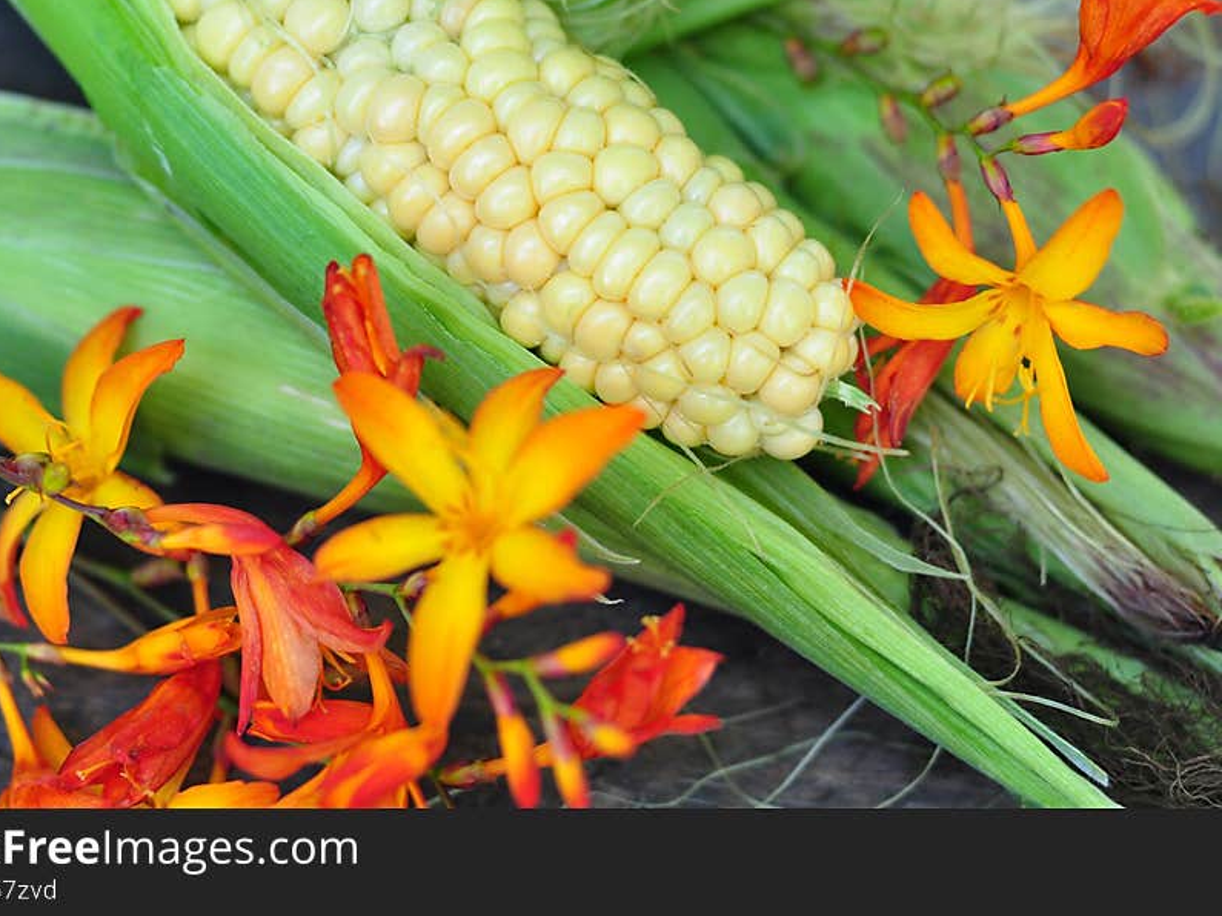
The orange crocosmia flower seen at (472, 514) is roughly 2.1 inches across.
The flower petal seen at (446, 637) is roughly 0.4 inches across.
The red flower seen at (369, 357) is roughly 0.7 inches across.
The overall length of the red flower seen at (369, 357) works out to 1.6 inches.
The true length of the flower petal seen at (446, 637), not its pixel size, is 1.0 inches.
Seen from the camera, the orange crocosmia flower seen at (472, 514) lies at a depth of 13.4 inches.
